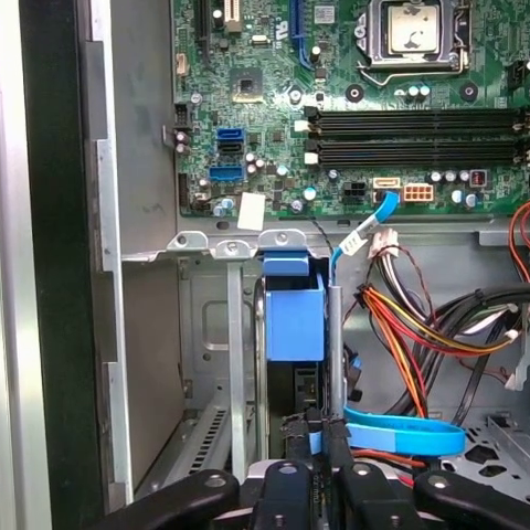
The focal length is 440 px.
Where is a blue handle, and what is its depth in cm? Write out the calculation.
Pixel: (402, 435)
Edge pixels: (401, 452), (406, 416)
Apparent size = √((406 − 401)² + (452 − 416)²) = 36 px
True size ≈ 1.4 cm
Depth = focal length × true size ÷ apparent size = 440 × 1.4 ÷ 36 = 17.1 cm
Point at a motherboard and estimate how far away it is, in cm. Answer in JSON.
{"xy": [318, 105], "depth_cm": 29.3}
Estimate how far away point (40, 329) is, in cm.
14.7
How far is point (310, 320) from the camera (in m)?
0.16
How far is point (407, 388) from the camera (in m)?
0.25
